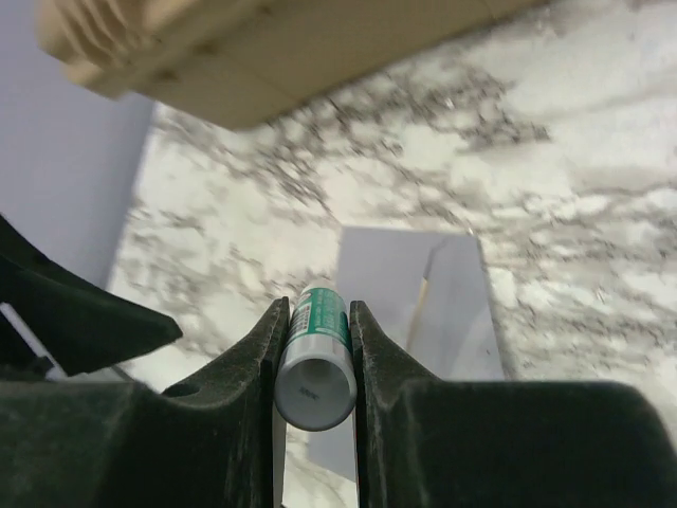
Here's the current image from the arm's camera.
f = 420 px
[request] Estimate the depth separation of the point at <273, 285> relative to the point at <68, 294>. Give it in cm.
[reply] 23.6
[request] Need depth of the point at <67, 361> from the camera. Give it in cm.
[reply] 22.0
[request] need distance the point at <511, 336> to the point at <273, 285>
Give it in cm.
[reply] 24.1
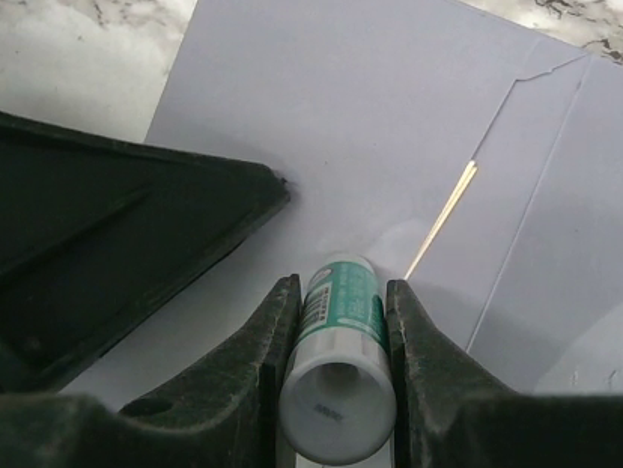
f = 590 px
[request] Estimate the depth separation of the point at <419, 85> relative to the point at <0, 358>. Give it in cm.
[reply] 4.9
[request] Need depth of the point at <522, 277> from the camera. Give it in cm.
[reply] 16.0
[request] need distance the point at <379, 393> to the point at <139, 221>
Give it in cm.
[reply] 7.4
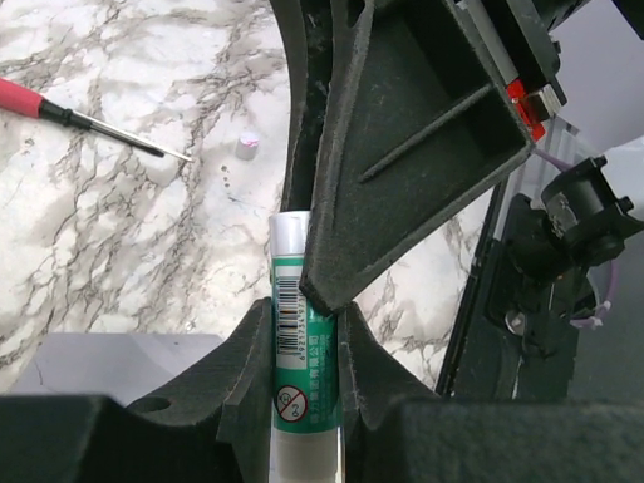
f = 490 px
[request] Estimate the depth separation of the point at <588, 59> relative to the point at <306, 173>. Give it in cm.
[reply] 51.4
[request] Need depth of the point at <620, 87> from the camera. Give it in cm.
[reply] 67.3
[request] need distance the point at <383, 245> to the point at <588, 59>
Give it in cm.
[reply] 67.8
